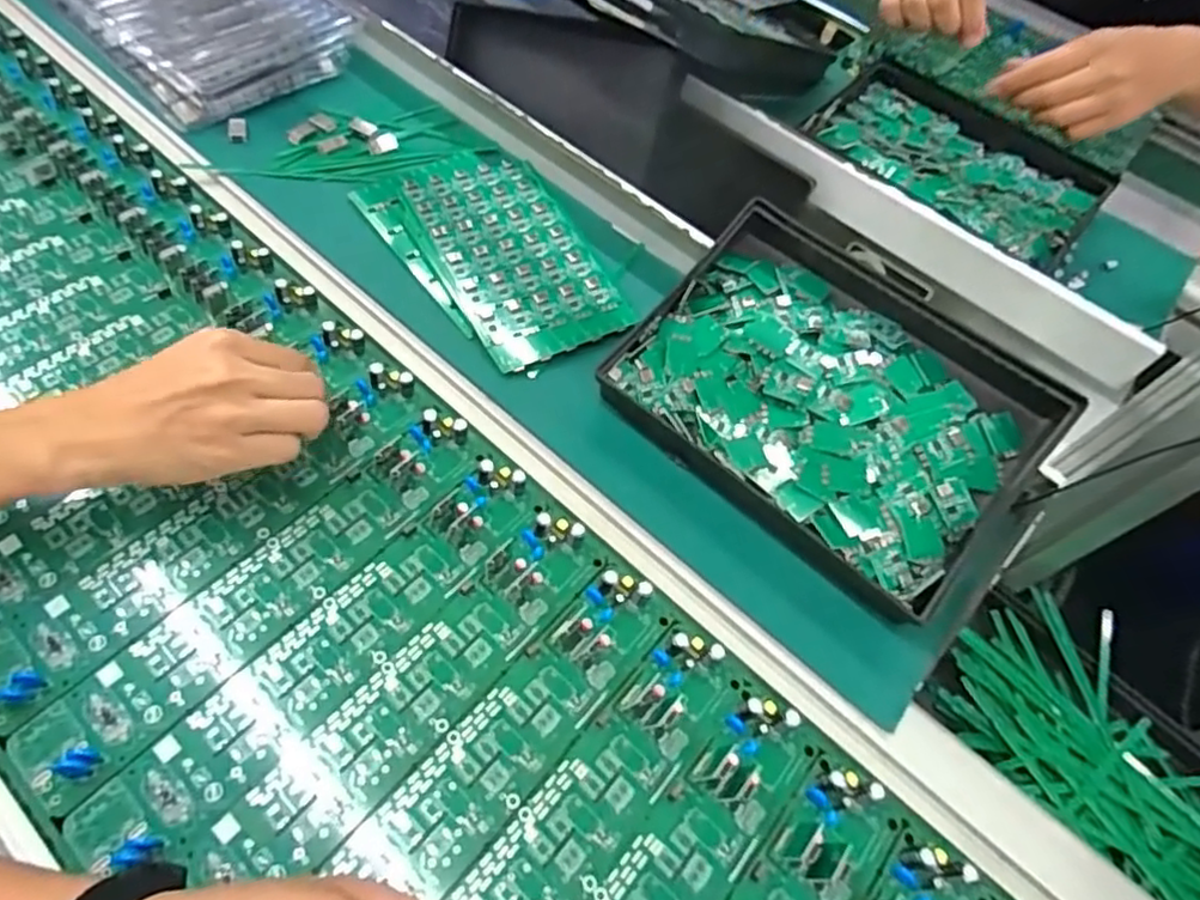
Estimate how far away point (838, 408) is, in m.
0.432
